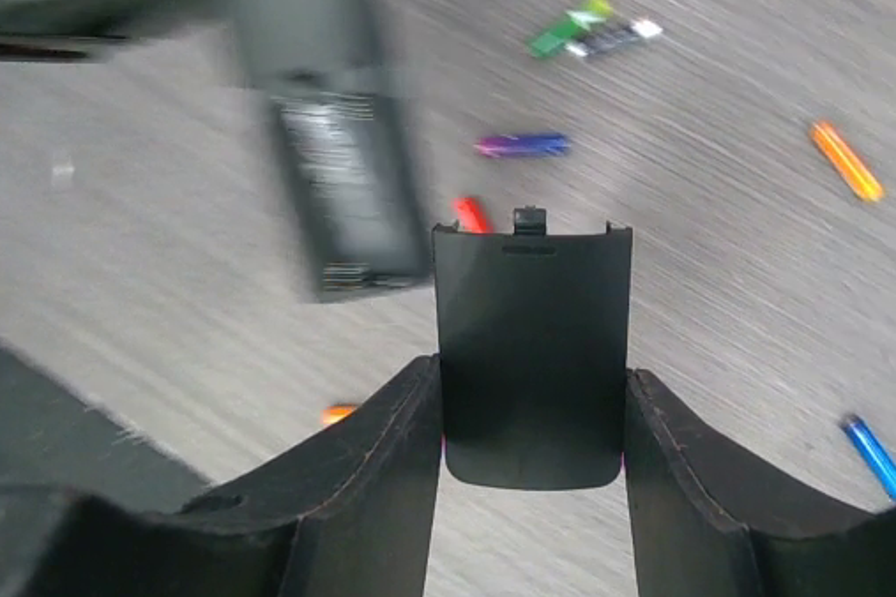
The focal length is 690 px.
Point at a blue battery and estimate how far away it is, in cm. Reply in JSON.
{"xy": [536, 145], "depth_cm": 33.2}
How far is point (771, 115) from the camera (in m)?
0.329
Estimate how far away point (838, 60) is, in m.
0.325
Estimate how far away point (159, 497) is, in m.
0.365
